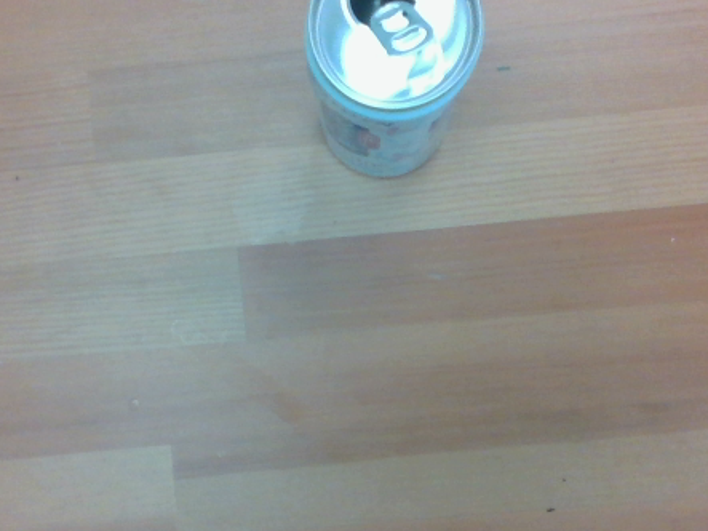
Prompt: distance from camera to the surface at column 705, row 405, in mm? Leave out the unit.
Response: 429

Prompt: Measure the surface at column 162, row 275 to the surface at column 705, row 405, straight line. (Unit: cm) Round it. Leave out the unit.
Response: 24

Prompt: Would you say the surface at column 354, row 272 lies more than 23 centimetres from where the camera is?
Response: Yes.

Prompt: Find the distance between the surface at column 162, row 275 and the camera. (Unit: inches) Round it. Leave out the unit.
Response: 17

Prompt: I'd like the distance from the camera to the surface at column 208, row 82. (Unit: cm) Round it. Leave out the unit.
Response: 43

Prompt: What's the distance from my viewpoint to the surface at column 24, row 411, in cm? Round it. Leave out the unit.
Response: 42

